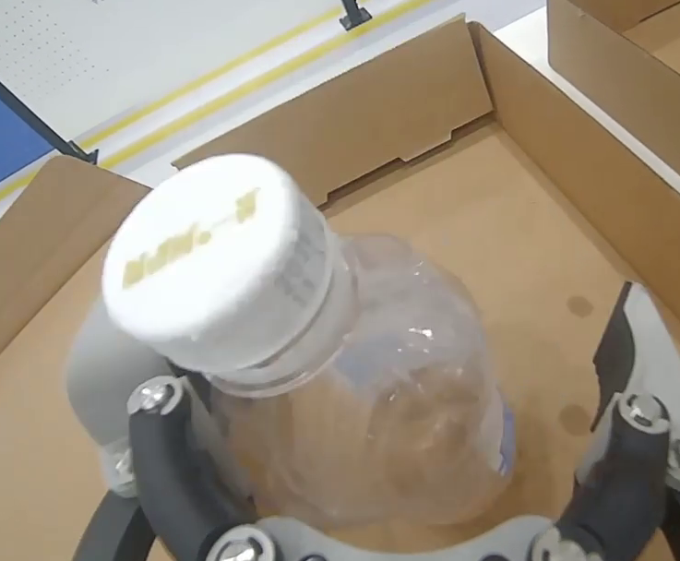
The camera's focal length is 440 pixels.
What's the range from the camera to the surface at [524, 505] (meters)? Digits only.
0.18

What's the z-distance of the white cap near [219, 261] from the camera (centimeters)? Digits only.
6

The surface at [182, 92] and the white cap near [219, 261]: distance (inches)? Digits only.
96

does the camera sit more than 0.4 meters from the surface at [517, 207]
no

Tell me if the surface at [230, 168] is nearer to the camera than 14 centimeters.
yes

